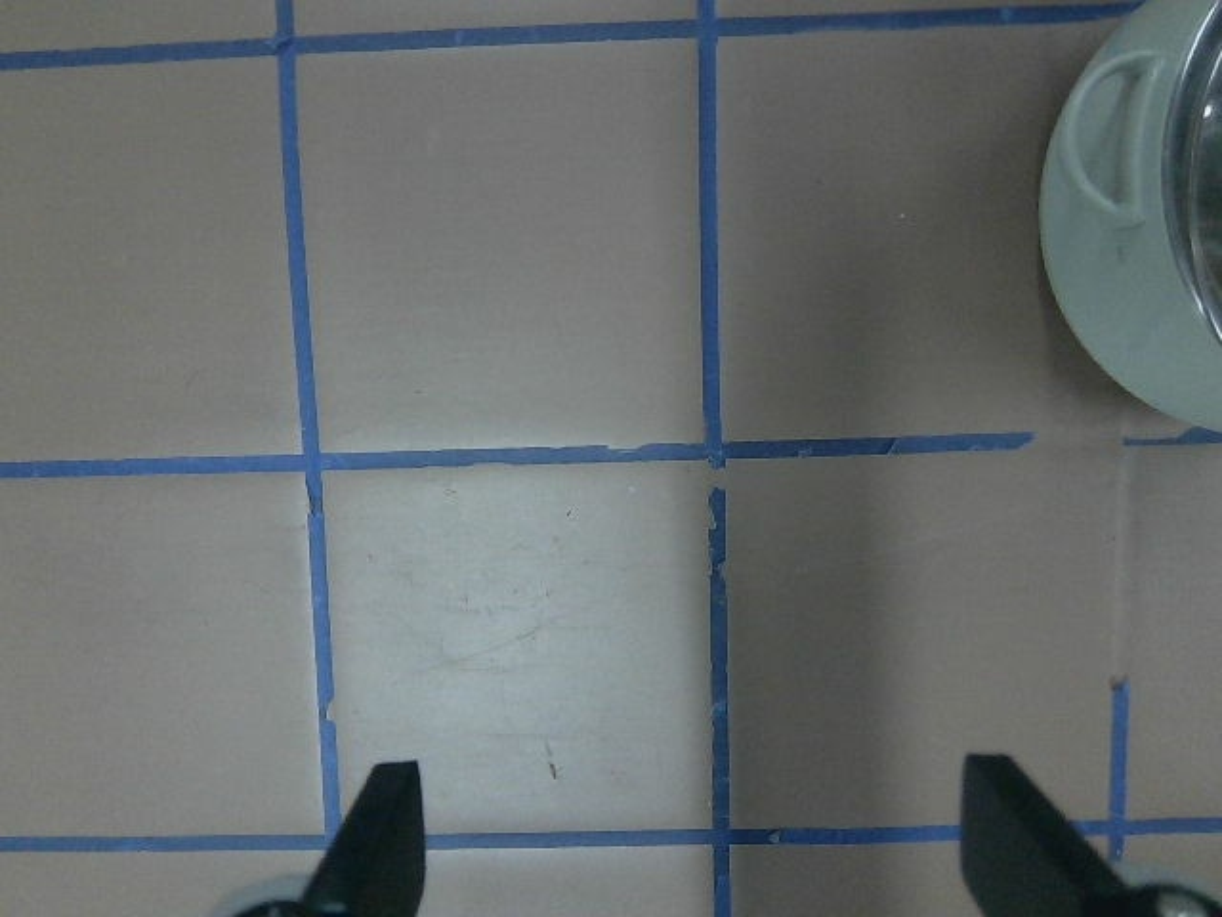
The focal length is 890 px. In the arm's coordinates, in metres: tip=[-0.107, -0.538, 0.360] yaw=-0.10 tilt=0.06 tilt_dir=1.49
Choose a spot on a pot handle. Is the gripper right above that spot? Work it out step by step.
Pot handle: at (1121, 209)
Going straight down, the gripper lands at: (643, 523)
Error right in the picture ≈ 0.208 m
Error up in the picture ≈ 0.151 m
Picture right, in the arm's axes = (cos(yaw), sin(yaw)) = (cos(-0.10), sin(-0.10)) = (0.995, -0.100)
Picture up, in the arm's axes = (-sin(yaw), cos(yaw)) = (0.100, 0.995)
Move = error right · picture right + error up · picture up = 0.208 · (0.995, -0.100) + 0.151 · (0.100, 0.995) = (0.222, 0.129) m
Target = tip + move = (-0.107, -0.538) + (0.222, 0.129) = (0.115, -0.409) m
Length of the move = √(0.222² + 0.129²) = 0.257 m
Lined up (within 0.02 m)? 0.257 ≥ 0.02, so no
